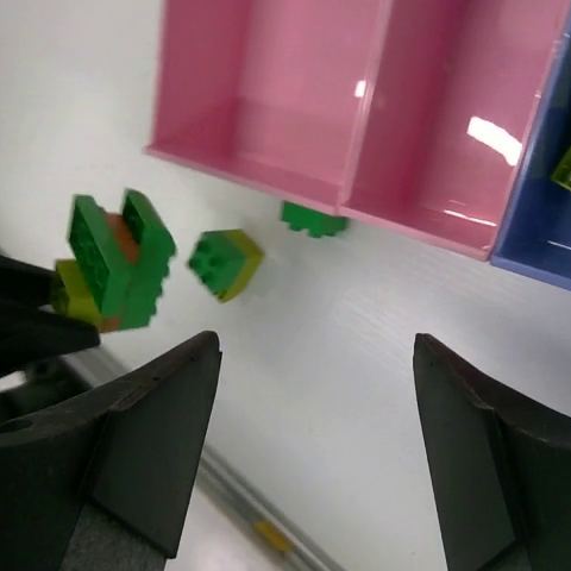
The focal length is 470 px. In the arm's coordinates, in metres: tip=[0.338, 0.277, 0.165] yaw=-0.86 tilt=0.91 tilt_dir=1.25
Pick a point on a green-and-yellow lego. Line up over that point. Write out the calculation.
Green-and-yellow lego: at (225, 262)
Where the gripper would land: (464, 288)
Gap right in the image ≈ -0.155 m
Gap up in the image ≈ 0.010 m
Image right, in the arm's axes = (cos(yaw), sin(yaw)) = (cos(-0.86), sin(-0.86)) = (0.652, -0.758)
Image up, in the arm's axes = (-sin(yaw), cos(yaw)) = (0.758, 0.652)
Move = gap right × image right + gap up × image up = -0.155 × (0.652, -0.758) + 0.010 × (0.758, 0.652) = (-0.093, 0.124) m
Goal = tip + move = (0.338, 0.277) + (-0.093, 0.124) = (0.245, 0.401) m
Distance to move = √((-0.093)² + 0.124²) = 0.155 m
Lined up before moving (within 0.02 m)? 0.155 ≥ 0.02, so no
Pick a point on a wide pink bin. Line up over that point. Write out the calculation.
Wide pink bin: at (263, 155)
Where the gripper would land: (464, 288)
Gap right in the image ≈ -0.147 m
Gap up in the image ≈ 0.085 m
Image right, in the arm's axes = (cos(yaw), sin(yaw)) = (cos(-0.86), sin(-0.86)) = (0.652, -0.758)
Image up, in the arm's axes = (-sin(yaw), cos(yaw)) = (0.758, 0.652)
Move = gap right × image right + gap up × image up = -0.147 × (0.652, -0.758) + 0.085 × (0.758, 0.652) = (-0.031, 0.167) m
Goal = tip + move = (0.338, 0.277) + (-0.031, 0.167) = (0.307, 0.444) m
Distance to move = √((-0.031)² + 0.167²) = 0.170 m
Lined up before moving (within 0.02 m)? 0.170 ≥ 0.02, so no
